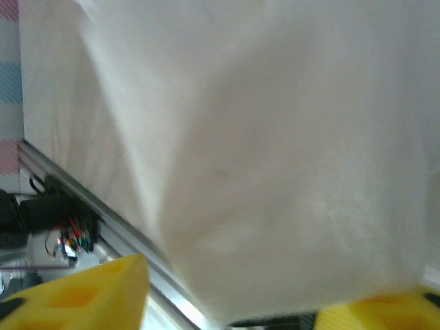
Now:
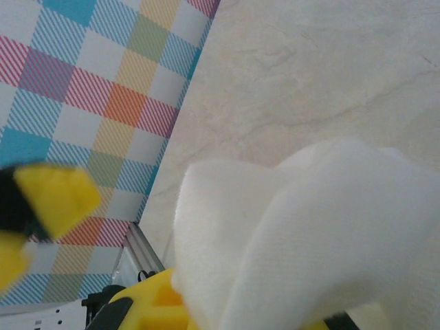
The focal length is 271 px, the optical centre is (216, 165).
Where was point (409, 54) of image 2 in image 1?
out of view
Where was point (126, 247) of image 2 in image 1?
[21, 168]
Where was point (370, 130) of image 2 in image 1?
out of view
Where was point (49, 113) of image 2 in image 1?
out of view
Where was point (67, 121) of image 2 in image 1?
out of view
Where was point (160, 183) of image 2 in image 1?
[27, 76]
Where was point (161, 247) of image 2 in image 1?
[47, 145]
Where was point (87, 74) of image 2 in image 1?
out of view
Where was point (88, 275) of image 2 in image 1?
out of view
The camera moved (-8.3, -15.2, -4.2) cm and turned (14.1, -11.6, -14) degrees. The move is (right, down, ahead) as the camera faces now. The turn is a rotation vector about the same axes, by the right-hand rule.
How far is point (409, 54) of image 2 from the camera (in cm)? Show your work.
In image 1: out of view, so can't triangulate
Depth by eye ~ 28.4 cm
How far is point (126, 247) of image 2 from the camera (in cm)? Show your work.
In image 1: (21, 168)
Lens distortion: small
Corrected for the turn = (21, 168) rotated by (-14.1, 11.6, 14) degrees = (89, 194)
Disparity in y = 194 - 247 = -53 px
Pixels from centre = 194 - 165 = 29 px
Depth = (focal length * move down - pixels from centre * move ahead) / disparity = (271 * (-15.2) - 29 * (-4.2)) / (-53) = (-4119.2 - (-121.8)) / (-53) = -3997.4 / (-53) = 75.4 cm
